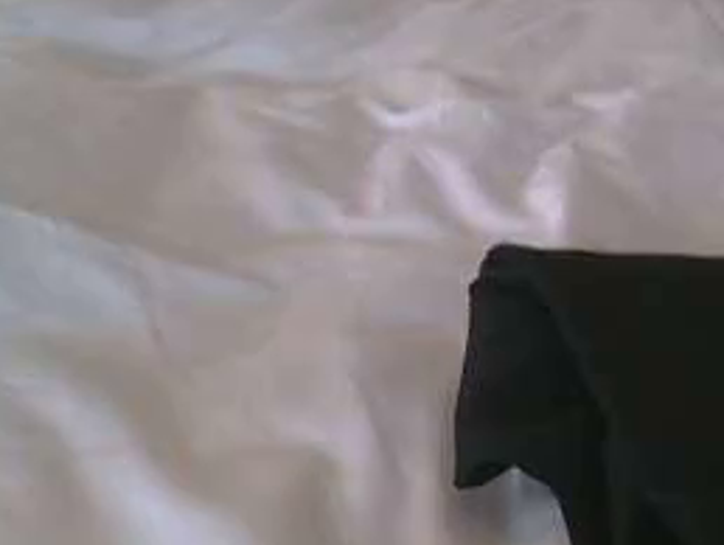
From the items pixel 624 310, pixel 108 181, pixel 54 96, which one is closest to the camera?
pixel 624 310

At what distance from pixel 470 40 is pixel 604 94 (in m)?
0.136

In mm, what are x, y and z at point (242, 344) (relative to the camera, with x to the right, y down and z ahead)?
(-34, 22, 336)

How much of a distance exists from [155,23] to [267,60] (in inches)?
2.97

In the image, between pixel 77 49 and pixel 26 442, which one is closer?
pixel 26 442

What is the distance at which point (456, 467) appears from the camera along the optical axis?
274 millimetres

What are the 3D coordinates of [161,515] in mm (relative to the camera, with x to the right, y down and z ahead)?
(-46, 57, 263)

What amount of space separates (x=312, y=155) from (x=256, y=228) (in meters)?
0.080

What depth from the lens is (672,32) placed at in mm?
676

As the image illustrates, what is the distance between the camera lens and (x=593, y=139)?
0.488m

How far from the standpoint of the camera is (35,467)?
0.273m

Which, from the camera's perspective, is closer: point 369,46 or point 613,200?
point 613,200

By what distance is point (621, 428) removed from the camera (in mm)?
262

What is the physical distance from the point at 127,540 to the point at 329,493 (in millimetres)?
49

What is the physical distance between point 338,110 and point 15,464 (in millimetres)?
306

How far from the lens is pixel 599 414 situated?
0.902 ft

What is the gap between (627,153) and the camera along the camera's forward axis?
471 mm

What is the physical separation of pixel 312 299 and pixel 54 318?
0.079 meters

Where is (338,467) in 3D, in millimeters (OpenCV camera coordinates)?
(-5, 50, 281)

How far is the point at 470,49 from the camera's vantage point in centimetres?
67.4

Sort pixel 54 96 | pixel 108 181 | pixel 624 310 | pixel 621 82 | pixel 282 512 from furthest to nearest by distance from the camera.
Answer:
pixel 621 82, pixel 54 96, pixel 108 181, pixel 624 310, pixel 282 512

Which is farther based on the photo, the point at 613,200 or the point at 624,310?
the point at 613,200

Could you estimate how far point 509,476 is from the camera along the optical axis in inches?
11.08
